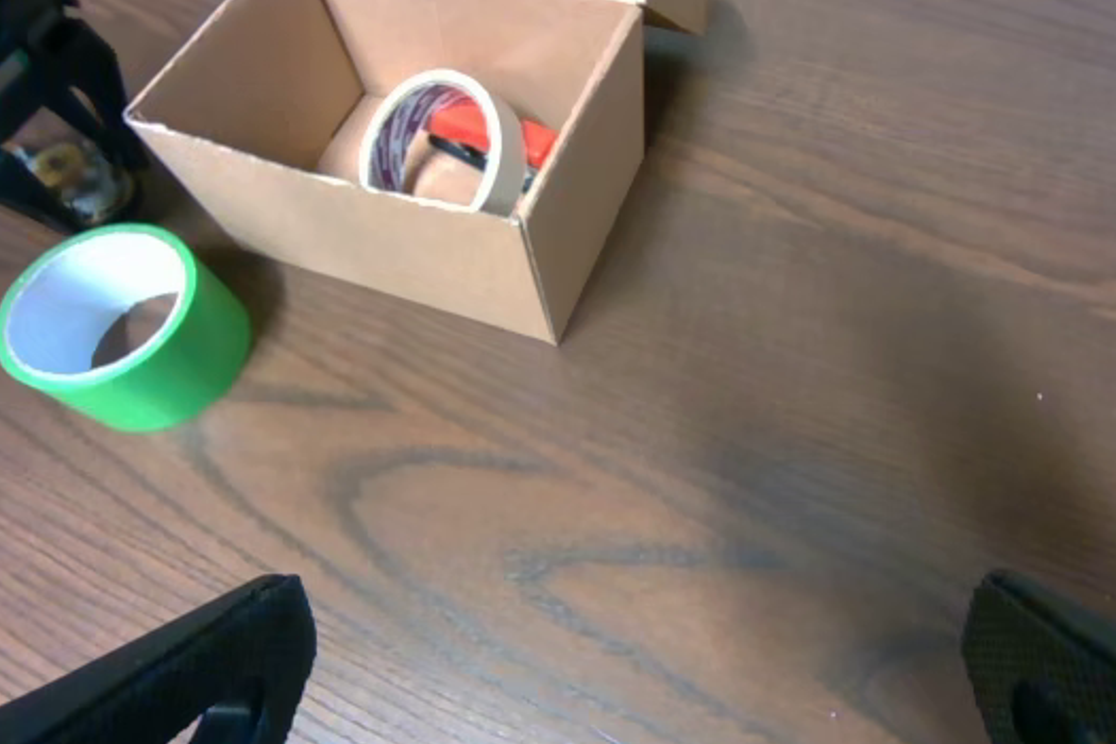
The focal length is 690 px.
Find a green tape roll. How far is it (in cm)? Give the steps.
Location: (117, 266)
Edge pixels: (42, 255), (198, 411)
Size in pixels = √((198 - 42)² + (411 - 255)²) = 221 px
Physical size ≈ 10.1 cm
Depth = focal length · physical size / size in pixels = 690 · 10.1 / 221 = 31.5 cm
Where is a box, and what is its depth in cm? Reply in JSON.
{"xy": [249, 113], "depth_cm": 35.4}
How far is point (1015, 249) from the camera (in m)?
0.368
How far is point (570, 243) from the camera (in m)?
0.322
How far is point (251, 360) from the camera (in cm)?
35.3
